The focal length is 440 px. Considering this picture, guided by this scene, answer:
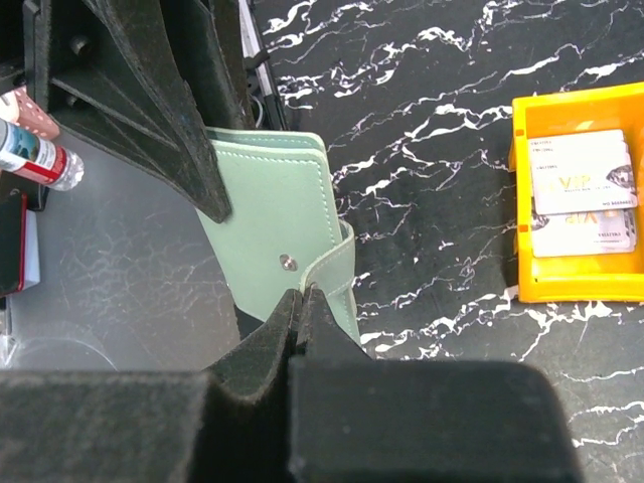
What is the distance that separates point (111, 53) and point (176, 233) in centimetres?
45.6

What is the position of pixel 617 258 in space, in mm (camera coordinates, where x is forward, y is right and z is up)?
(401, 275, -15)

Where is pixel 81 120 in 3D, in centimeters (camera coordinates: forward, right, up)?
(17.2, -9.5, 4.8)

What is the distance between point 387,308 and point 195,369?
247 mm

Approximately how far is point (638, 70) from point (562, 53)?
0.07 meters

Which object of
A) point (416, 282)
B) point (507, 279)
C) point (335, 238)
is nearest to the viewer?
point (335, 238)

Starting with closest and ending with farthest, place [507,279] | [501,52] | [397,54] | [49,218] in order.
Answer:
1. [507,279]
2. [501,52]
3. [397,54]
4. [49,218]

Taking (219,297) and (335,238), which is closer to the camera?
(335,238)

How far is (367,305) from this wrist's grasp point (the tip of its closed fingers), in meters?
0.33

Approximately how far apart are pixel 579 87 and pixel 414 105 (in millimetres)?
173

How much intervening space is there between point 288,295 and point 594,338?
1.234ft

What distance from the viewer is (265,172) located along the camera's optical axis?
16.1cm

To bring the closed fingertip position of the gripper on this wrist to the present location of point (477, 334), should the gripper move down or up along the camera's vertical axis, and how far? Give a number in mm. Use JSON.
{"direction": "down", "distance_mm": 73}

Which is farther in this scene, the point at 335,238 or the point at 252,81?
the point at 252,81

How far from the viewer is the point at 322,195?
156 mm

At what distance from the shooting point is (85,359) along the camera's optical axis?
594 millimetres

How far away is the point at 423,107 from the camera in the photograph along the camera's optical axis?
51.1 centimetres

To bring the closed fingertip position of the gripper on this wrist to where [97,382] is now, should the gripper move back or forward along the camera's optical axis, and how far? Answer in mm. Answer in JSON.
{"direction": "back", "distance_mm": 117}

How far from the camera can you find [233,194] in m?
0.18

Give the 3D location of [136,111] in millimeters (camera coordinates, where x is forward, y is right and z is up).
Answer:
(162, -69, 48)

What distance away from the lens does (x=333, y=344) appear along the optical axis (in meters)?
0.09

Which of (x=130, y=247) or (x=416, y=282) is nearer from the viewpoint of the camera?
(x=416, y=282)

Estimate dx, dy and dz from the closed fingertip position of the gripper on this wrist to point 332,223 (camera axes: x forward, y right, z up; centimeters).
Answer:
(1.4, 1.0, 2.6)

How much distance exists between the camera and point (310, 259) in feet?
0.59

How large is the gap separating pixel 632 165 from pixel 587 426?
24.4cm

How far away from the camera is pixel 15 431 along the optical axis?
0.098ft

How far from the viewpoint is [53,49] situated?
141mm
